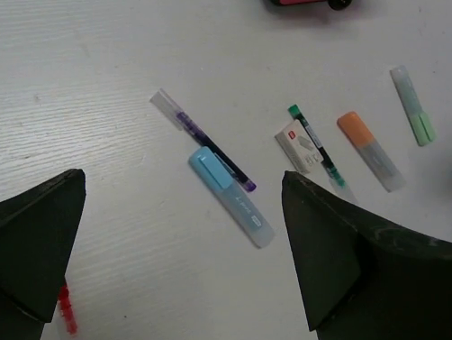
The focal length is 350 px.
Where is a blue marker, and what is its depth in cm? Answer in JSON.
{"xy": [203, 161], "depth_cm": 34.2}
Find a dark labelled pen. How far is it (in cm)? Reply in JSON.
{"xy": [161, 99], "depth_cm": 35.4}
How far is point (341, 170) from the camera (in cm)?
43.1
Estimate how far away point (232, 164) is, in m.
0.364
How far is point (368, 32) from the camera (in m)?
0.514
